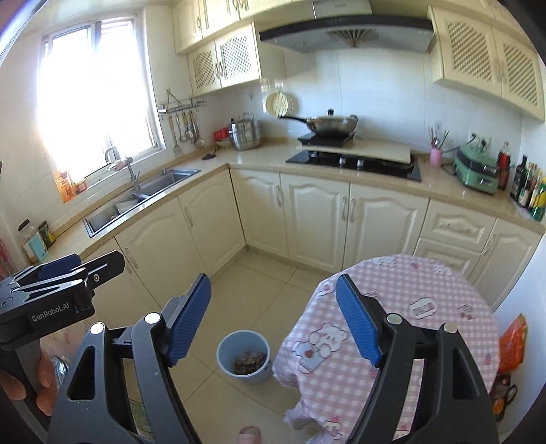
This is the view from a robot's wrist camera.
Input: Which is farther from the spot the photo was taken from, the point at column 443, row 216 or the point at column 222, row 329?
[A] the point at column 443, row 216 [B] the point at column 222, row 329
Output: B
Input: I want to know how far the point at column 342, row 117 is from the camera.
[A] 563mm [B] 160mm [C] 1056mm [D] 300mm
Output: C
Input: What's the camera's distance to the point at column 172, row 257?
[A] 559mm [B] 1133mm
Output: B
